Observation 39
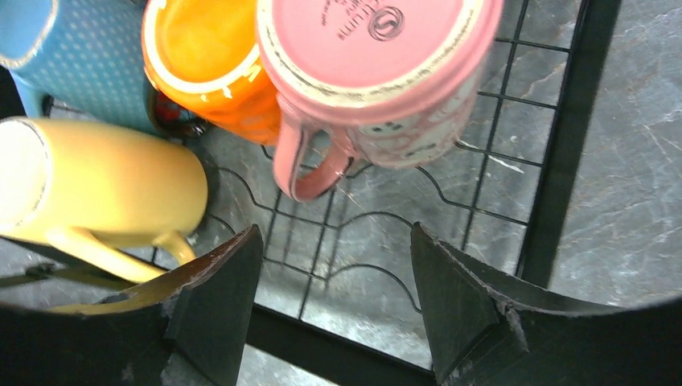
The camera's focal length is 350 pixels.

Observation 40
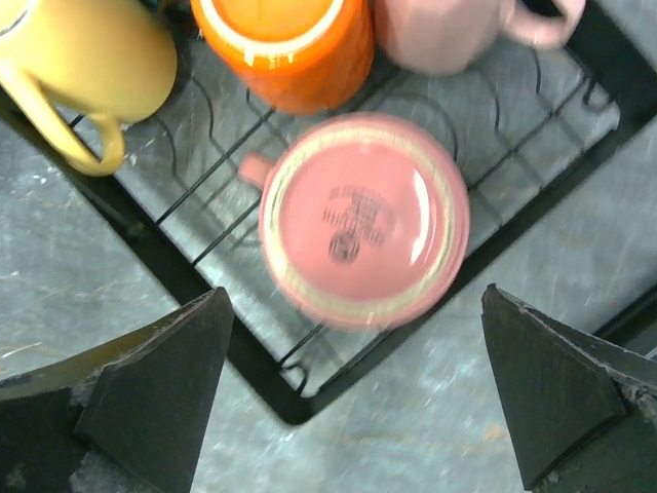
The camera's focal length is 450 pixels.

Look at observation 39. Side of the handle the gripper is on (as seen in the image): right
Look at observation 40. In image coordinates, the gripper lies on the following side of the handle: right.
